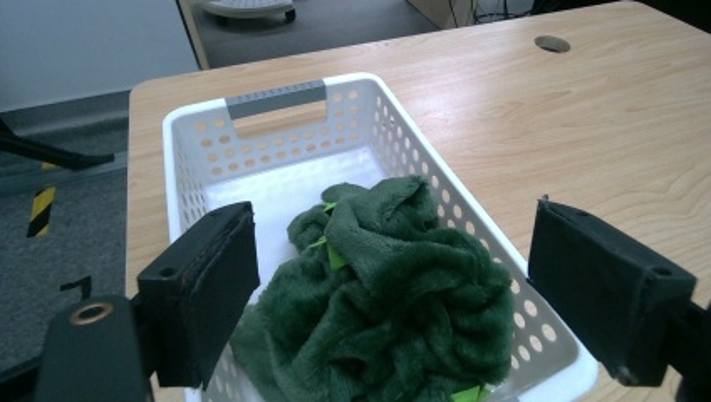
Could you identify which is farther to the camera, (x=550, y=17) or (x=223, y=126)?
(x=550, y=17)

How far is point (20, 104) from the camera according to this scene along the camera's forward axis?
46.81 inches

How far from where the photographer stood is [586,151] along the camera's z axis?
1.192 ft

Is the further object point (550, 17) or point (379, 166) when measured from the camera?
point (550, 17)

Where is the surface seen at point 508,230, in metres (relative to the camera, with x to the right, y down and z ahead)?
(0.126, 0.024, 0.299)

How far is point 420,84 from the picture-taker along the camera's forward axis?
43.2 cm

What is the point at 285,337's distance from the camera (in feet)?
0.64

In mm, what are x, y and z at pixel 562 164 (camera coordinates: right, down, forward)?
(200, -35, 349)

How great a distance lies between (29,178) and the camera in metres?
1.08

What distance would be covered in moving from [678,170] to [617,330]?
38.8 centimetres

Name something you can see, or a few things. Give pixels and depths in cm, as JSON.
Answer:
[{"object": "crumpled dark green fleece cloth", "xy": [394, 293], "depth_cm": 17.5}, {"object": "white perforated plastic basket", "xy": [275, 99], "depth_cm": 28.8}]

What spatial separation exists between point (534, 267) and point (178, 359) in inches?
3.35

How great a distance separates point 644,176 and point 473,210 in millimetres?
242

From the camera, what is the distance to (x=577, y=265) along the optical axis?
7.9cm

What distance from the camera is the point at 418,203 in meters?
0.21

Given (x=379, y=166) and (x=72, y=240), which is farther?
(x=72, y=240)

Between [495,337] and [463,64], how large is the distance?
1.228 ft

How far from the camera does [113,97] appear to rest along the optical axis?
50.66 inches
